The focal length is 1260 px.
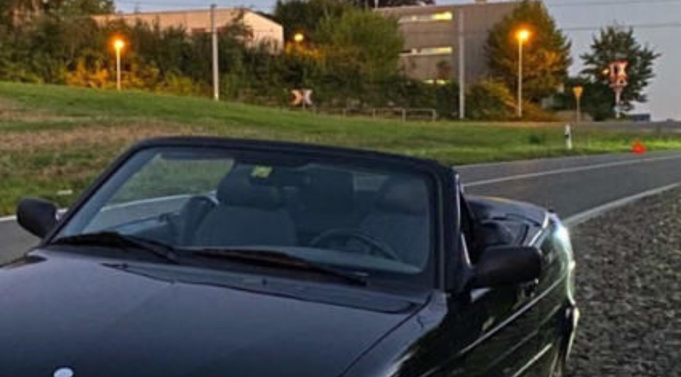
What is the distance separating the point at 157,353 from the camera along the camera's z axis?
11.3 feet

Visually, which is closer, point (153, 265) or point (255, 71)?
point (153, 265)

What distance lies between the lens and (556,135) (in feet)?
157

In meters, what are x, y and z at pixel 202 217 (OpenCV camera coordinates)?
(-0.52, 0.11, 4.73)

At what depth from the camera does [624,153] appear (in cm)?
3723

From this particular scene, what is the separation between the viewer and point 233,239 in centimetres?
454

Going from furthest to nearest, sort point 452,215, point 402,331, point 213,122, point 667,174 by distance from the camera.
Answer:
point 213,122
point 667,174
point 452,215
point 402,331

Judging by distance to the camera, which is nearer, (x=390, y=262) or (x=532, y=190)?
(x=390, y=262)

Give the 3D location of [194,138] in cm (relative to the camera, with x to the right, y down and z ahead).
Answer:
(-62, -21, 534)

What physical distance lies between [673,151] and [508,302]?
1443 inches

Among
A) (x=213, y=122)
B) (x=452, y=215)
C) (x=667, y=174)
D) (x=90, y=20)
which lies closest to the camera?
(x=452, y=215)

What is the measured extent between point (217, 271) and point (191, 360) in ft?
2.76

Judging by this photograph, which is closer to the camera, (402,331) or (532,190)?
(402,331)

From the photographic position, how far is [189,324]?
12.0 feet

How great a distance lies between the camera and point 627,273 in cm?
1147

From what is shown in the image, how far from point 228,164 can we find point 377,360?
5.58 ft

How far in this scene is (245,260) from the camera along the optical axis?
4387 mm

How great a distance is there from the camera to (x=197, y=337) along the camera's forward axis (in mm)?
3569

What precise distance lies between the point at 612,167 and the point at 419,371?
25251mm

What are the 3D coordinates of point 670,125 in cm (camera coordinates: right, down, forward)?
(1853, -347, 7295)

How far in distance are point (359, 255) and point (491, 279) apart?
18.7 inches

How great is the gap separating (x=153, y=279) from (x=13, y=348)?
73cm

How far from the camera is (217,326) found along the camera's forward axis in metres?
3.66
